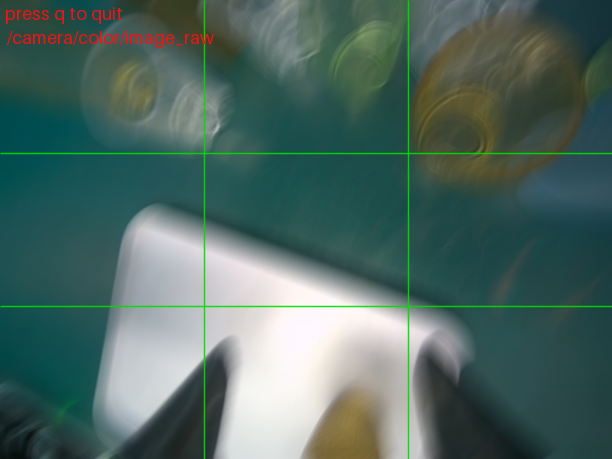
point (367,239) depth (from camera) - 0.250 m
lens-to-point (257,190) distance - 0.281 m
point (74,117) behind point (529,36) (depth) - 0.226 m
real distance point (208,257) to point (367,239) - 0.180 m
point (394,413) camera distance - 0.256 m
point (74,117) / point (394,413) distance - 0.509 m
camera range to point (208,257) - 0.304 m
